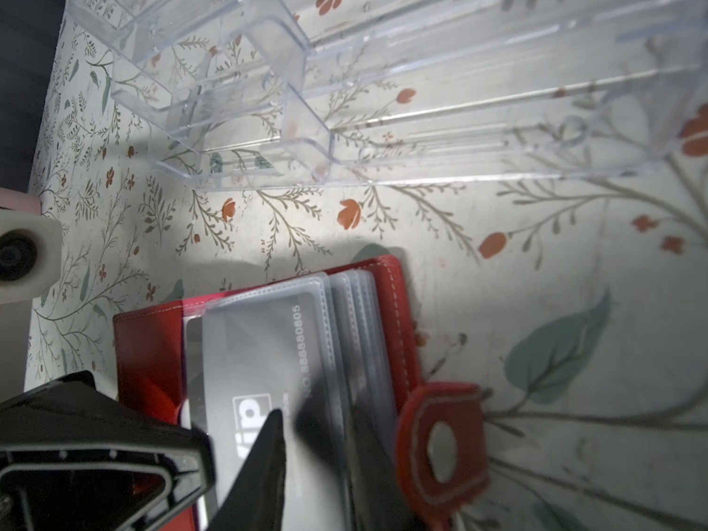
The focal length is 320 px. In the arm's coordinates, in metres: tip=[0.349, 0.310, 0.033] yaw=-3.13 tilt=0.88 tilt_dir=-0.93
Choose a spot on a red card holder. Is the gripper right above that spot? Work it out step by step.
Red card holder: at (163, 378)
Spot straight below the gripper: (323, 430)
Gap right in the picture ~ -0.078 m
Gap up in the picture ~ 0.008 m
Picture right, in the arm's axes = (cos(yaw), sin(yaw)) = (cos(-3.13), sin(-3.13)) = (-1.000, -0.012)
Picture up, in the arm's axes = (-sin(yaw), cos(yaw)) = (0.012, -1.000)
Move = gap right * picture right + gap up * picture up = -0.078 * (-1.000, -0.012) + 0.008 * (0.012, -1.000) = (0.078, -0.007) m
Target = tip + move = (0.349, 0.310) + (0.078, -0.007) = (0.427, 0.303) m
Length of the move = sqrt(0.078**2 + (-0.007)**2) = 0.078 m
Lined up (within 0.02 m)? 0.078 >= 0.02, so no
